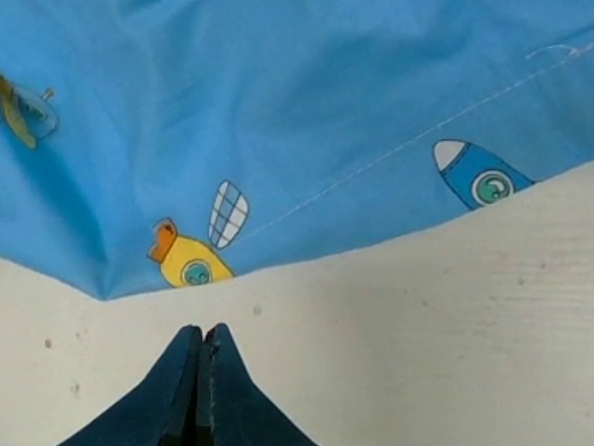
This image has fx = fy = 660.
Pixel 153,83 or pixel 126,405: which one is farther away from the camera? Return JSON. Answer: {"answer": "pixel 153,83"}
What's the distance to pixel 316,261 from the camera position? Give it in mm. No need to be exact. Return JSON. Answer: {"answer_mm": 233}
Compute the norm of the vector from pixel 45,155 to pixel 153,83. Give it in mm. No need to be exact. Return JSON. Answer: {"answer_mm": 57}
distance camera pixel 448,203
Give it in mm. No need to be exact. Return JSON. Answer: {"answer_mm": 201}
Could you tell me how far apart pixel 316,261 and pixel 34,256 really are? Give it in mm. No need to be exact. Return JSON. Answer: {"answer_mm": 111}
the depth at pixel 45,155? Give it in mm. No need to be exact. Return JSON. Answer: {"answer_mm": 240}
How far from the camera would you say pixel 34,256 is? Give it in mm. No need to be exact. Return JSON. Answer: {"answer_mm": 248}
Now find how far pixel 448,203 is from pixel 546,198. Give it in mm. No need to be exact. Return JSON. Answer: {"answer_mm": 26}
